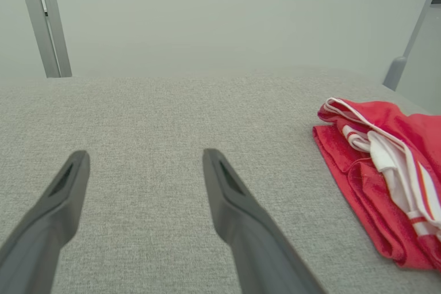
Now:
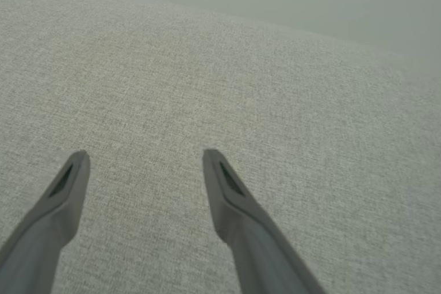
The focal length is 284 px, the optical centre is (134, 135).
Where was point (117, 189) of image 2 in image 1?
hidden
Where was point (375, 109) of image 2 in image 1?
[222, 106]
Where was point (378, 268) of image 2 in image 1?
hidden
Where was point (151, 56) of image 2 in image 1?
[68, 113]
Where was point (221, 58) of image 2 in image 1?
[118, 103]
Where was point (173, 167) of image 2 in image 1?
[93, 173]
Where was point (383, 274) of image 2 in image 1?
hidden
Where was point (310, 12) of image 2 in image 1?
[194, 57]
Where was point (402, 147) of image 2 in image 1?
[241, 122]
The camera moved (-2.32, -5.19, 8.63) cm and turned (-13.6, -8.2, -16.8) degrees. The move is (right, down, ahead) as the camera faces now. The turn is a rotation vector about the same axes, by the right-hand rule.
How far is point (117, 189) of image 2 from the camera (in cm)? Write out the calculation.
In image 1: hidden, so can't triangulate
Estimated depth ≈ 15.9 cm
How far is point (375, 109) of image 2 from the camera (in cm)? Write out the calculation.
In image 1: (222, 106)
Lens distortion: too large to triangulate
Estimated depth ≈ 22.2 cm
